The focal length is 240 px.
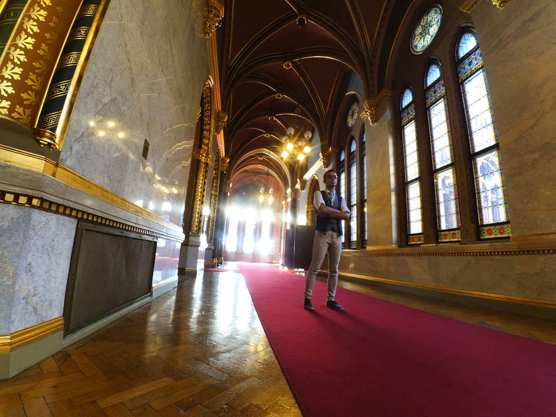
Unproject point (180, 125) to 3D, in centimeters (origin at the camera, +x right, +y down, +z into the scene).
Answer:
(-149, -128, 367)

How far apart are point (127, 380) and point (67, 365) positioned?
1.24ft

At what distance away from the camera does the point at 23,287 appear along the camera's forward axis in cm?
111

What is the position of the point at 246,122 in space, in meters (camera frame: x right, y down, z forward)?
(-1.79, -4.97, 13.72)

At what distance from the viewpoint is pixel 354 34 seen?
780 centimetres

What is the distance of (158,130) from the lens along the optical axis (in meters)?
2.74

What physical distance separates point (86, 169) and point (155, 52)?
163 cm

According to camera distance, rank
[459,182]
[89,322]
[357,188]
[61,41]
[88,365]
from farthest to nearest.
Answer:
[357,188] → [459,182] → [89,322] → [61,41] → [88,365]

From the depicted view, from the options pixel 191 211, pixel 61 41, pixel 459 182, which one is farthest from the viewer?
pixel 191 211

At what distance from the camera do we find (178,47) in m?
3.15

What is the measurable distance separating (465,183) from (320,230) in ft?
12.1

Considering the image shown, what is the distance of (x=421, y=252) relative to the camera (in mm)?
5031

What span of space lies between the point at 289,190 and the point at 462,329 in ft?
50.2

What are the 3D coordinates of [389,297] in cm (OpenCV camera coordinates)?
(201, 160, 429)

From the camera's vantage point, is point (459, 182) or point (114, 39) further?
point (459, 182)

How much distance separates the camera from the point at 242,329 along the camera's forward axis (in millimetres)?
1926

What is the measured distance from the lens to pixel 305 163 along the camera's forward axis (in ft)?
49.8

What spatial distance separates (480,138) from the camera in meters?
4.51

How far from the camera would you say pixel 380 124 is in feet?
23.4

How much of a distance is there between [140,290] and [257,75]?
10897 mm

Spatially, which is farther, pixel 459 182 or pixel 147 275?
pixel 459 182

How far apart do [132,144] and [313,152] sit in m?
12.4

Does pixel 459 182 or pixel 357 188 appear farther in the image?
pixel 357 188
